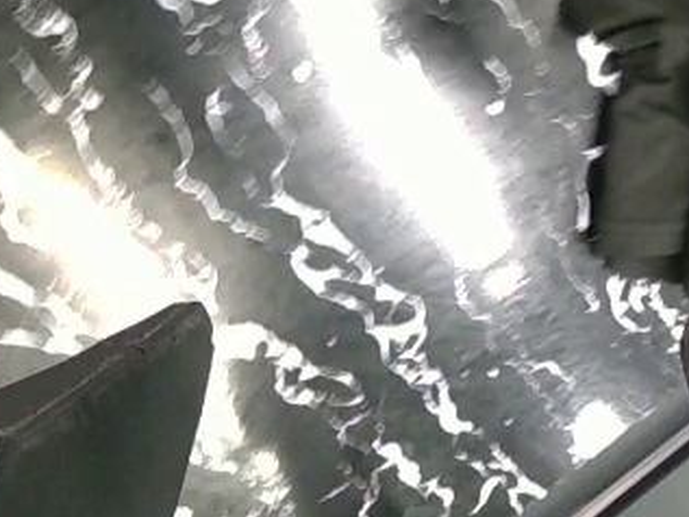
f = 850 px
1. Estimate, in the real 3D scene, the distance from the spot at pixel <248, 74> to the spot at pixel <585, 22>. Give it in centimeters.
15.5 centimeters
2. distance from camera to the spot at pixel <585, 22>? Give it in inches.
14.8 inches
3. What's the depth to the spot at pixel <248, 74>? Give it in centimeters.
35.5 centimeters
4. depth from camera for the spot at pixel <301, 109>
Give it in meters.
0.364 meters
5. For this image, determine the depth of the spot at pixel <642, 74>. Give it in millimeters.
381 millimeters
